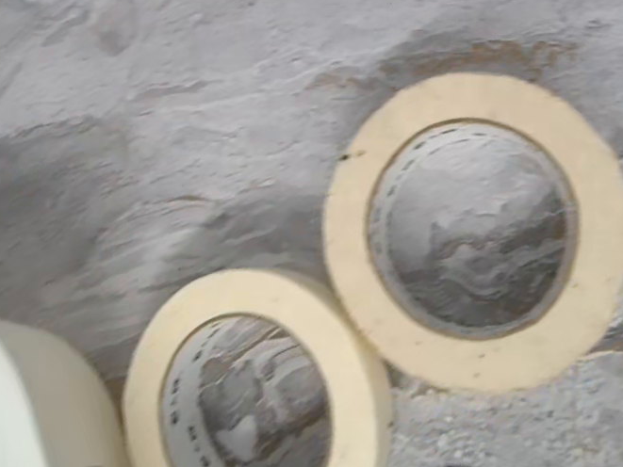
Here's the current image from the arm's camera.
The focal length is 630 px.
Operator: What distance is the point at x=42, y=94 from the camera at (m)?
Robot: Looks like 0.369 m.
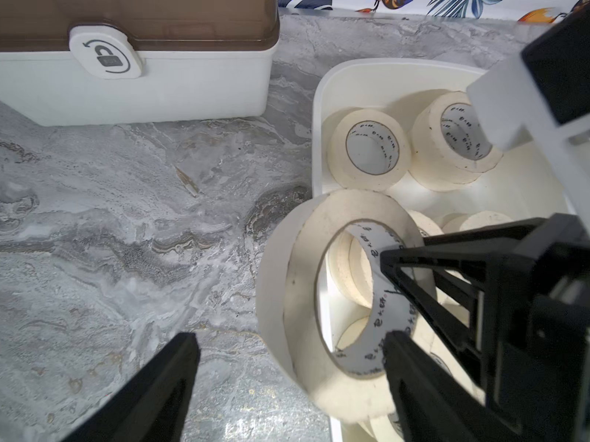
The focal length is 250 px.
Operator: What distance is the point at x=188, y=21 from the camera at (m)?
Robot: Looks like 0.217 m.
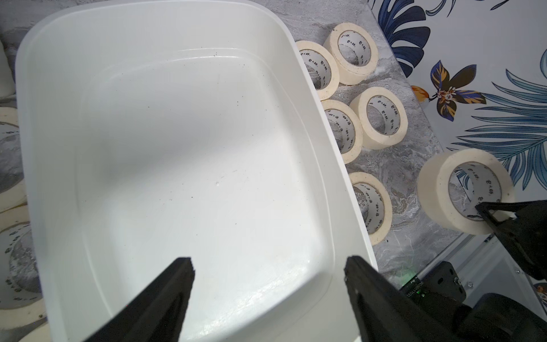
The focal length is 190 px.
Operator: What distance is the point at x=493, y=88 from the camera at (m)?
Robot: Looks like 0.393 m.
